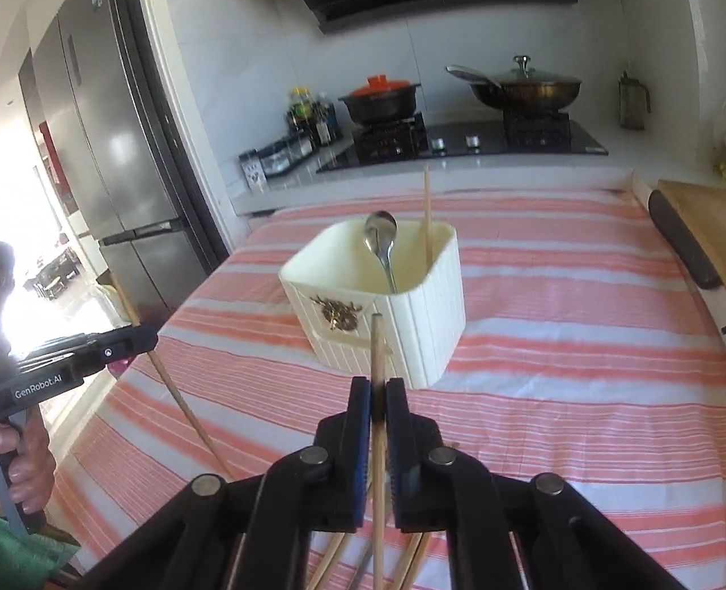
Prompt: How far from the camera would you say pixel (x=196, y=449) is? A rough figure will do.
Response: 34 centimetres.

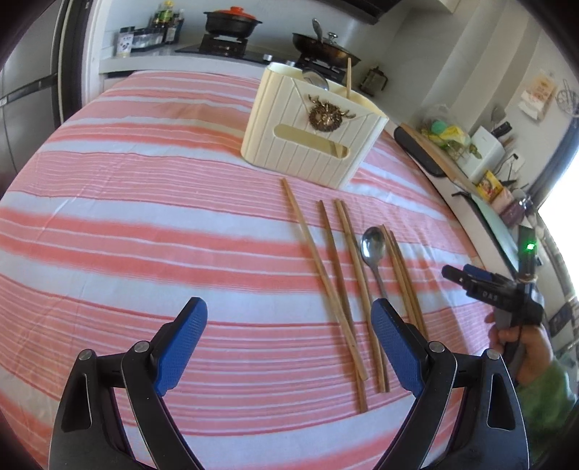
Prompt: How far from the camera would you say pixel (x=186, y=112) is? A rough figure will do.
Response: 31 centimetres.

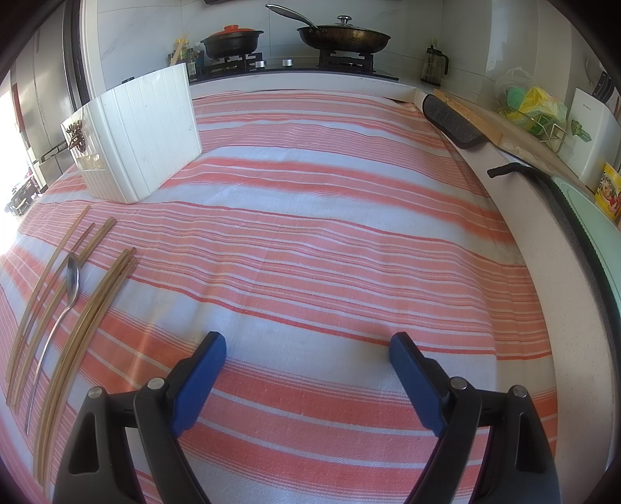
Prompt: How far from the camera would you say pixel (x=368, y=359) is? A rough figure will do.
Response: 11 centimetres.

